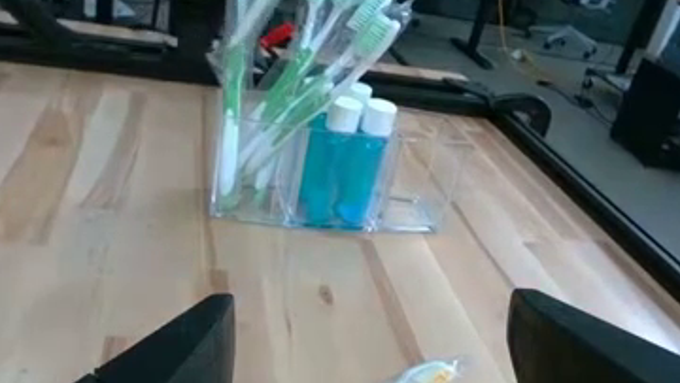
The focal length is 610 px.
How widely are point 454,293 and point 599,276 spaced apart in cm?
13.7

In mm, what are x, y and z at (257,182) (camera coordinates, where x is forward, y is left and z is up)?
(452, 60, 7)

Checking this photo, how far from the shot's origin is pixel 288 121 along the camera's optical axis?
0.42 meters

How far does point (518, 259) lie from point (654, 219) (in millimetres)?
2536

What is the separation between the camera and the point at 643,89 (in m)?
3.35

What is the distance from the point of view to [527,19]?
17.600 feet

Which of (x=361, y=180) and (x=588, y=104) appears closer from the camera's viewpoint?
(x=361, y=180)

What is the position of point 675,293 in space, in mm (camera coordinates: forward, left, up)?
(466, -253, -77)

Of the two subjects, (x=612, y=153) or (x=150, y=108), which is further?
(x=612, y=153)

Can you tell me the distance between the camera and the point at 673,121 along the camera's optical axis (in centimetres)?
314.7

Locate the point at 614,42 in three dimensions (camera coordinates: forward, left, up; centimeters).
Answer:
(522.1, -228.2, 123.7)

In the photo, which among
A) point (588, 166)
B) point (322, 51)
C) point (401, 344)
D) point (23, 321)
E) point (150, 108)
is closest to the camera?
point (23, 321)

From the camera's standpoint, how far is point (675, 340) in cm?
41.6

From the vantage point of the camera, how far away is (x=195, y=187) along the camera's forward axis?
47.4 cm

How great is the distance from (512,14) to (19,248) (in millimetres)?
5395

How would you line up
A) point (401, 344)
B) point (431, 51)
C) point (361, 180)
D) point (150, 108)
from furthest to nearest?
1. point (431, 51)
2. point (150, 108)
3. point (361, 180)
4. point (401, 344)

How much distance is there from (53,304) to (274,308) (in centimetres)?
12.3

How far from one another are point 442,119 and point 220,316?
662mm

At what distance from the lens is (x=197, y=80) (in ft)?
2.23

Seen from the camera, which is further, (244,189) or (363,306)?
(244,189)

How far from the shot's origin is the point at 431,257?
0.45m

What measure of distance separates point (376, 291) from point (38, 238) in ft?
0.71

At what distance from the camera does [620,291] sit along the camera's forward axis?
46.2 centimetres
